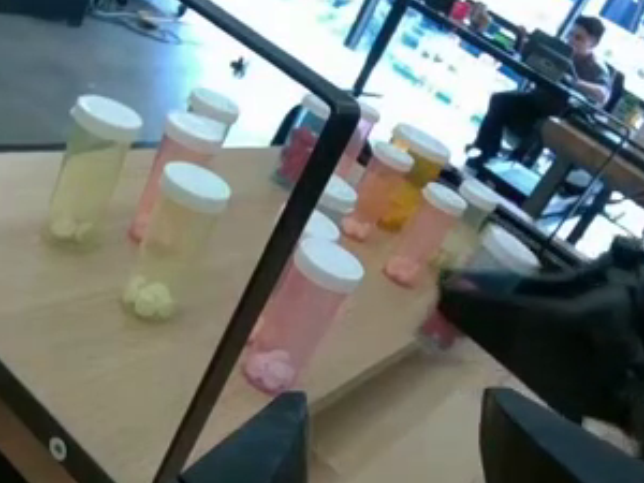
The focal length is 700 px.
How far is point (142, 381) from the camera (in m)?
0.255
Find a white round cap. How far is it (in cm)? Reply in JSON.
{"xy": [327, 262], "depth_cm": 26.5}
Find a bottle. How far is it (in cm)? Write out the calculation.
Position in the image: (106, 125)
Edges: (57, 242), (113, 101)
Apparent size = √((113 − 57)² + (242 − 101)²) = 152 px
Actual size ≈ 6.7 cm
Distance = focal length × actual size ÷ apparent size = 700 × 6.7 ÷ 152 = 30.9 cm
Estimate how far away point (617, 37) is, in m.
3.307
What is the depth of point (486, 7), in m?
3.182
